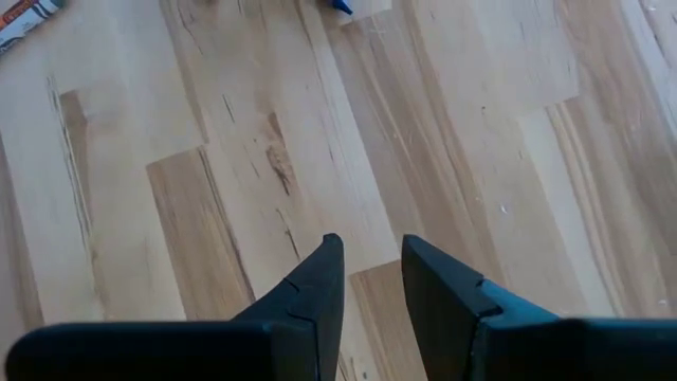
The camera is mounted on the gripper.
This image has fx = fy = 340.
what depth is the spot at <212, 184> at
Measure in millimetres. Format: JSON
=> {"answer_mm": 208}
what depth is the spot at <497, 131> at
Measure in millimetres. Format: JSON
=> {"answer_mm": 197}
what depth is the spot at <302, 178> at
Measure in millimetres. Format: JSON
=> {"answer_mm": 204}
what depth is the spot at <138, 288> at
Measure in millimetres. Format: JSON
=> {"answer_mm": 207}
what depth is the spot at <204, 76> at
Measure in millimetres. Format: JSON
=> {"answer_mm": 214}
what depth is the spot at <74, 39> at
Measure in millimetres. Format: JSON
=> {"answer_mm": 223}
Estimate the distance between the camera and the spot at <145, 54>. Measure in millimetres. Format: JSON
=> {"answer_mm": 218}
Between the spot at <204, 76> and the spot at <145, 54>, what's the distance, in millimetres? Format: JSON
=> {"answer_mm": 43}
